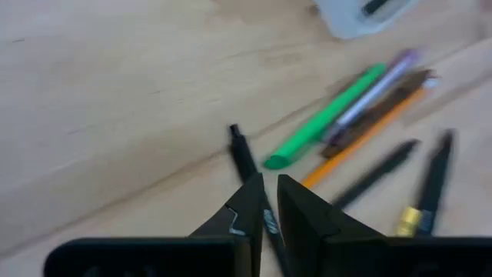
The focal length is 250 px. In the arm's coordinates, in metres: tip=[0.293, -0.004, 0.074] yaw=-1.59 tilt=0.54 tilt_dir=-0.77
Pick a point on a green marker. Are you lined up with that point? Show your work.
Green marker: at (327, 115)
Where the gripper would land: (216, 170)
Gap right in the picture ≈ 0.093 m
Gap up in the picture ≈ 0.046 m
Picture right, in the arm's axes = (cos(yaw), sin(yaw)) = (cos(-1.59), sin(-1.59)) = (-0.019, -1.000)
Picture up, in the arm's axes = (-sin(yaw), cos(yaw)) = (1.000, -0.019)
Move = gap right · picture right + gap up · picture up = 0.093 · (-0.019, -1.000) + 0.046 · (1.000, -0.019) = (0.044, -0.094) m
Goal = tip + move = (0.293, -0.004) + (0.044, -0.094) = (0.337, -0.098) m
Length of the move = √(0.044² + (-0.094)²) = 0.104 m
Lined up (within 0.02 m)? 0.104 ≥ 0.02, so no
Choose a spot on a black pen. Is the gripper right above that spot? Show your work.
Black pen: at (242, 157)
Where the gripper would land: (216, 170)
Gap right in the picture ≈ 0.018 m
Gap up in the picture ≈ 0.010 m
Picture right, in the arm's axes = (cos(yaw), sin(yaw)) = (cos(-1.59), sin(-1.59)) = (-0.019, -1.000)
Picture up, in the arm's axes = (-sin(yaw), cos(yaw)) = (1.000, -0.019)
Move = gap right · picture right + gap up · picture up = 0.018 · (-0.019, -1.000) + 0.010 · (1.000, -0.019) = (0.010, -0.018) m
Goal = tip + move = (0.293, -0.004) + (0.010, -0.018) = (0.303, -0.022) m
Length of the move = √(0.010² + (-0.018)²) = 0.021 m
Lined up (within 0.02 m)? 0.021 ≥ 0.02, so no
